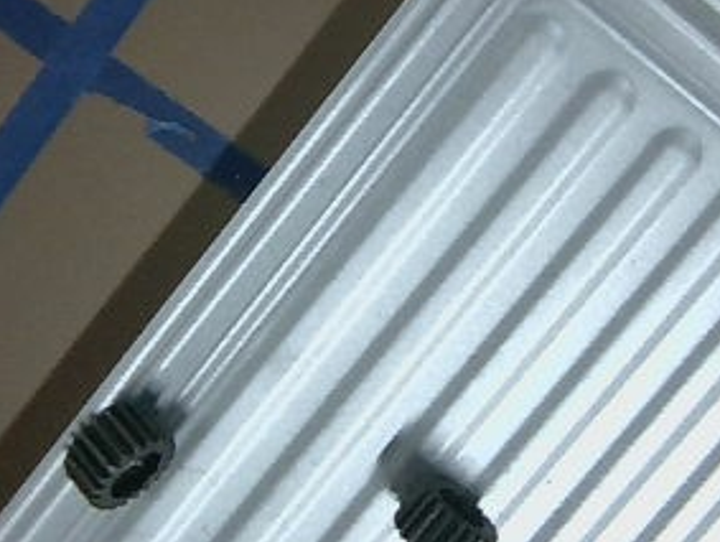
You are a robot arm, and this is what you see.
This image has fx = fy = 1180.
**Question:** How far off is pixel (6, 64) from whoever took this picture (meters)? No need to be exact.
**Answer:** 0.25

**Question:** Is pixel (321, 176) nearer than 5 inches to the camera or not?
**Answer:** no

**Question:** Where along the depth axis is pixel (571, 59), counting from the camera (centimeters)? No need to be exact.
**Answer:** 25

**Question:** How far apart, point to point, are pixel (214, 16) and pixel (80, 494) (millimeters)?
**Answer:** 110

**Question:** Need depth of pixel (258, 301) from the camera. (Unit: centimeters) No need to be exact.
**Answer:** 26

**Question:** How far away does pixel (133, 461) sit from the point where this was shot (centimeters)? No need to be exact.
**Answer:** 25

